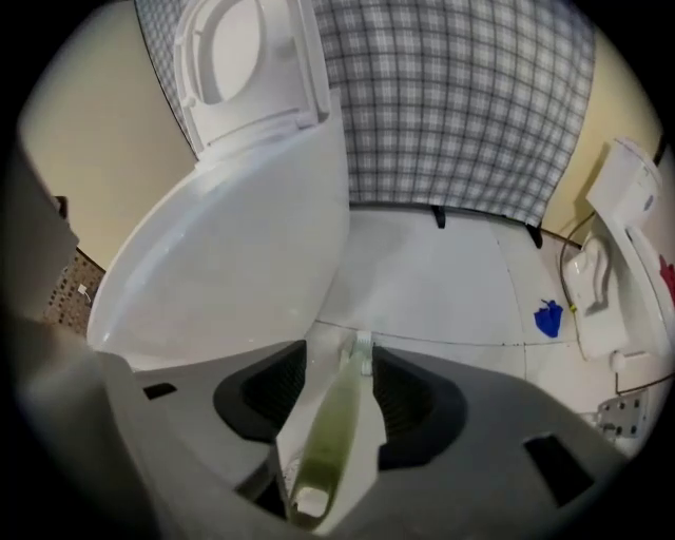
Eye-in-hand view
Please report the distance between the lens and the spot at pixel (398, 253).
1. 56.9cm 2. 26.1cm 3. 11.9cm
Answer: 1. 56.9cm
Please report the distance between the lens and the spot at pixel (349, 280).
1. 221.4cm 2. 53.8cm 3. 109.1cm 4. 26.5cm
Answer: 2. 53.8cm
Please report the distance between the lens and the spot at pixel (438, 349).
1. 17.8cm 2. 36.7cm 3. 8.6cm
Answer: 2. 36.7cm
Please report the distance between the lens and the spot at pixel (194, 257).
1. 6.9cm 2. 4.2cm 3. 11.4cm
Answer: 3. 11.4cm
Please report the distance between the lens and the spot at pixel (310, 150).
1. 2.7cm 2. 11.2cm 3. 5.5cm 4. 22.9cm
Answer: 4. 22.9cm
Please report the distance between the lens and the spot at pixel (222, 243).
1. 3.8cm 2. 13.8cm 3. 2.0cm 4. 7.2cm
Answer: 2. 13.8cm
